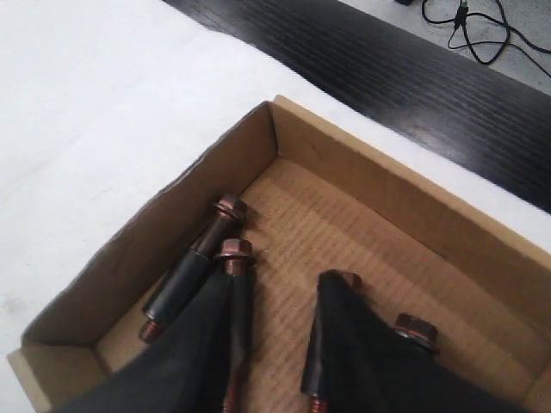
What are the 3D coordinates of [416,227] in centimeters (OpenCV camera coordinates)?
(5.8, 1.7, 17.6)

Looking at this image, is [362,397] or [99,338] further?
[99,338]

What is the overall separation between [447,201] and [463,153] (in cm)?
6.1

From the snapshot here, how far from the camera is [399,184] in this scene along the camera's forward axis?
162mm

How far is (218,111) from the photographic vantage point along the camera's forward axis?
0.240 metres

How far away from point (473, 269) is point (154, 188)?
15.8 cm

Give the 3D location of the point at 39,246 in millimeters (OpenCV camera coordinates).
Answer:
(-125, 32, 224)

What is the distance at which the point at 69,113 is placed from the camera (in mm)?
264

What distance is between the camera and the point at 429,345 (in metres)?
0.158

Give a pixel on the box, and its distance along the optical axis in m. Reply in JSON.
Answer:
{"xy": [392, 184], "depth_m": 0.166}

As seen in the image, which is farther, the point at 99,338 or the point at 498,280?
the point at 99,338

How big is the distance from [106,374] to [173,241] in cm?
6.3

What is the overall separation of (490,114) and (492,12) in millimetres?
1149

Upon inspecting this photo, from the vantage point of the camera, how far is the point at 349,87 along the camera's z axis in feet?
0.758

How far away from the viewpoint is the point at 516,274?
0.149m

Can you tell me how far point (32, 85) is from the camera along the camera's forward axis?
28.3cm

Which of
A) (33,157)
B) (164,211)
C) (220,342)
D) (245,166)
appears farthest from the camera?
(33,157)

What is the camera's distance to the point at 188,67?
10.26 inches
